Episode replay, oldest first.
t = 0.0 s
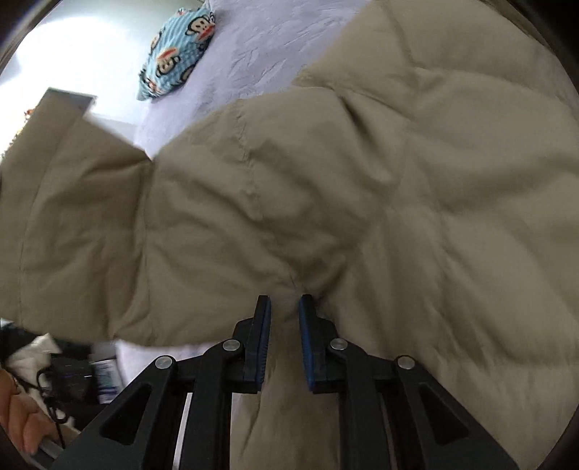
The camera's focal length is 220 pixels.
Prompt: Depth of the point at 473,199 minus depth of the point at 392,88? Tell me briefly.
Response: Close to -26 mm.

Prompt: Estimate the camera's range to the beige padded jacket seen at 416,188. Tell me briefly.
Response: Maybe 92 mm.

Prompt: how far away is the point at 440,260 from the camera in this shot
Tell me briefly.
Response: 83 mm or so.

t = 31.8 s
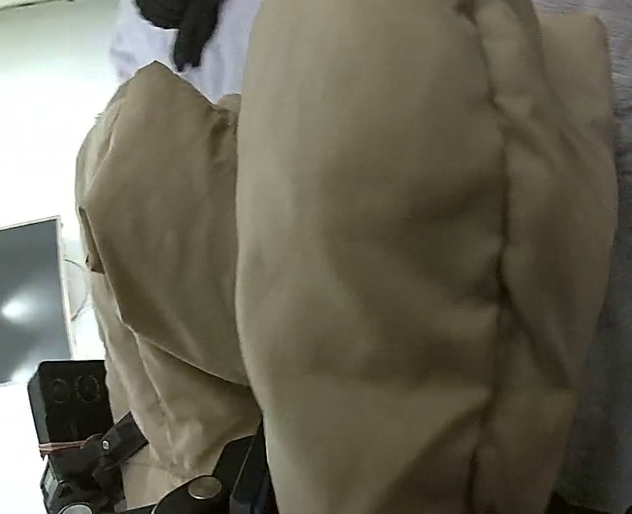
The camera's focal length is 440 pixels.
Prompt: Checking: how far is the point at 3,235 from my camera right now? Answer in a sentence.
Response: It's about 1586 mm away.

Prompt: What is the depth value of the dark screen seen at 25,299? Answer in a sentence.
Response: That's 1541 mm.

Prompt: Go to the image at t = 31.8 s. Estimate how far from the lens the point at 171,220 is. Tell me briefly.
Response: Maybe 111 mm.

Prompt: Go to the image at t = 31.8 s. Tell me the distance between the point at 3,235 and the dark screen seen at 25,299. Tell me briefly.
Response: approx 323 mm

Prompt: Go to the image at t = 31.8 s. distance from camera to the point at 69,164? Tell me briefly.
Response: 1855 mm from the camera.

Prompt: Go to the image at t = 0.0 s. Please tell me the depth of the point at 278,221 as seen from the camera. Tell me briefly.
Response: Around 125 mm.

